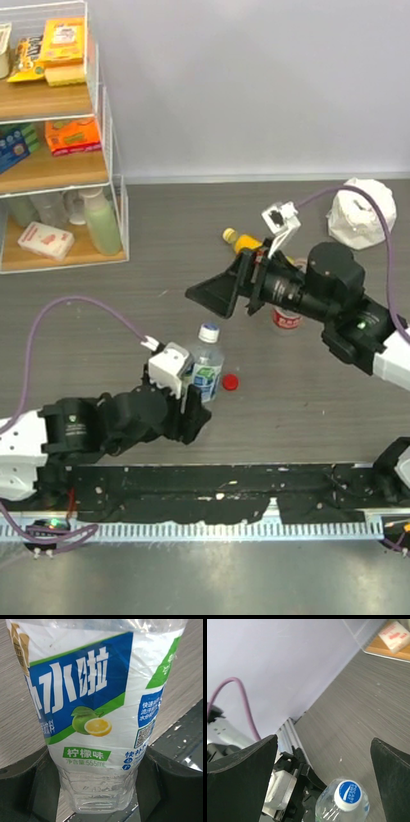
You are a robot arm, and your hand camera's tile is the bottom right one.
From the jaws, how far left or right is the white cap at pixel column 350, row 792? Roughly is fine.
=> right by 3 cm
